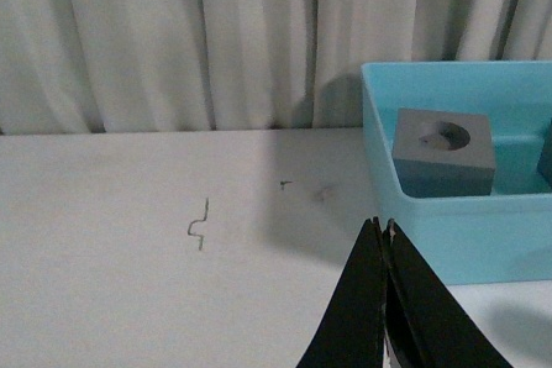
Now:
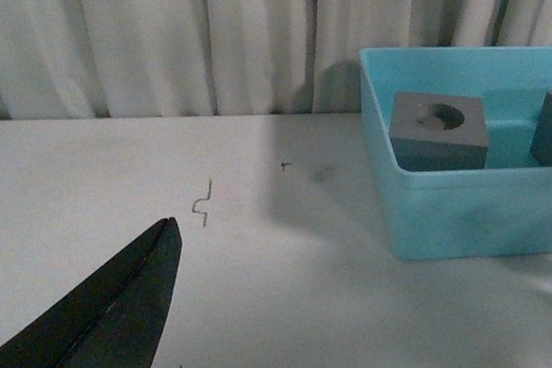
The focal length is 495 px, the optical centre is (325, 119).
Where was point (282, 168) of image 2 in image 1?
[281, 187]
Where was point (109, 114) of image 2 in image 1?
[103, 128]
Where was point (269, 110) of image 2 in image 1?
[268, 125]
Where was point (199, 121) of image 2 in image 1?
[196, 136]
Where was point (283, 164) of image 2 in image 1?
[282, 183]
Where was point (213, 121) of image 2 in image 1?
[210, 136]
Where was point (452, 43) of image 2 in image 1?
[457, 56]
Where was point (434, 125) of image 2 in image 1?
[438, 144]
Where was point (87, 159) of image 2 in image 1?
[79, 176]
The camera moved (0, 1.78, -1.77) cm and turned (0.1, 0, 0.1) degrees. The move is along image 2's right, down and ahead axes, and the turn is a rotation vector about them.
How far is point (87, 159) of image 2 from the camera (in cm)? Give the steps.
Match in image 1: (79, 176)
Lens distortion: small
Corrected for the turn = (79, 176) rotated by (-0.1, 0, -0.1) degrees = (79, 177)
Parallax in y = 177 − 159 = 18 px
Pixels from centre = 177 − 119 = 58 px
Depth = (focal length × move down − pixels from centre × move ahead) / parallax = (495 × 1.78 − 58 × (-1.77)) / 18 = (881.1 − (-102.66)) / 18 = 983.76 / 18 = 54.7 cm
